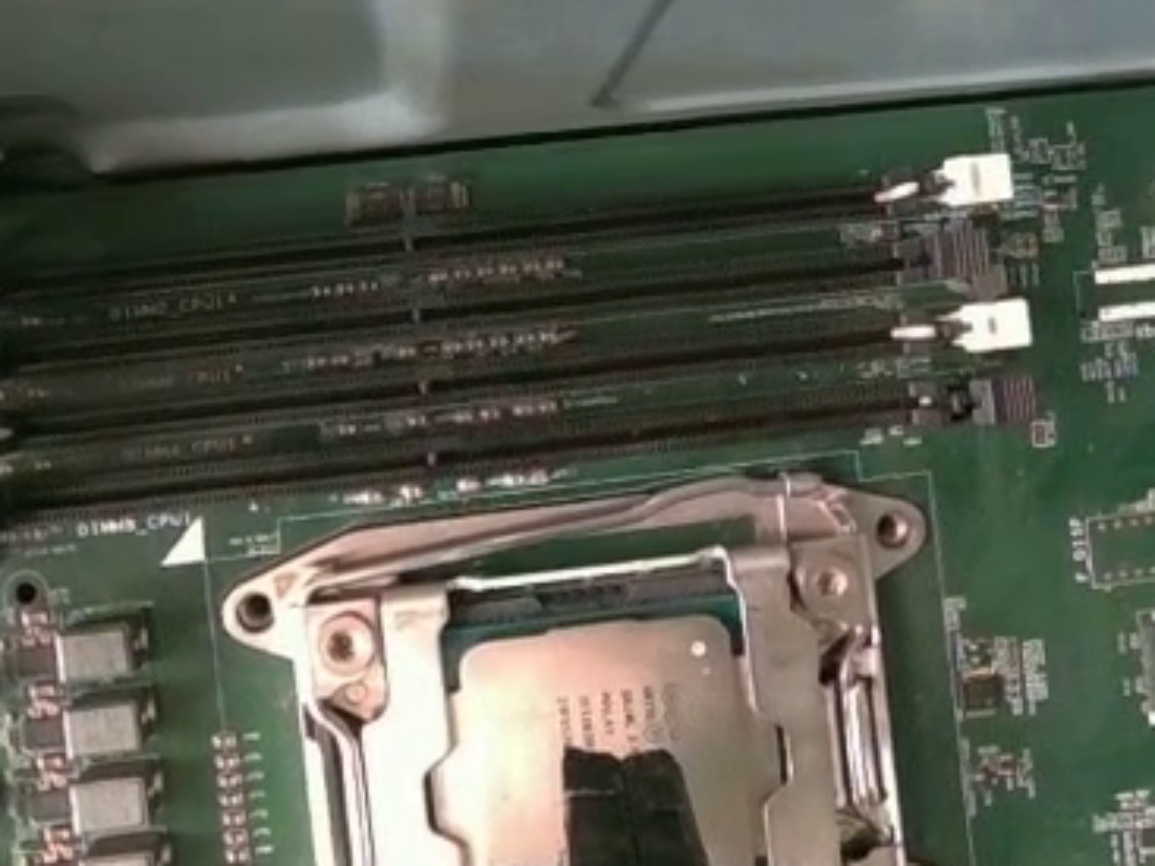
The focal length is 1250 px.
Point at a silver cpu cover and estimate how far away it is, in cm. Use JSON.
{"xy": [442, 710], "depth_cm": 17.3}
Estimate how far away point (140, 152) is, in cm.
17.8
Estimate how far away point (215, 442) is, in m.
0.178
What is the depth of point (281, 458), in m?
0.178
